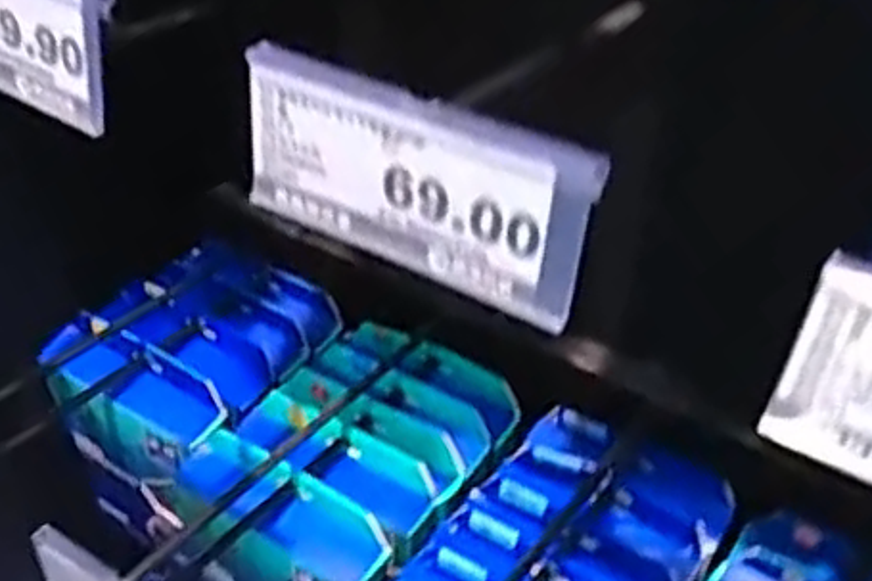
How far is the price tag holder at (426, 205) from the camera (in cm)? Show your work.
Edge pixels: (250, 134), (584, 247)
Actual span ≈ 9.2 cm
Apparent span = √((584 − 250)² + (247 − 134)²) = 353 px
Focal length ≈ 1140 px
Depth = focal length × actual span / apparent span = 1140 × 9.2 / 353 = 29.7 cm
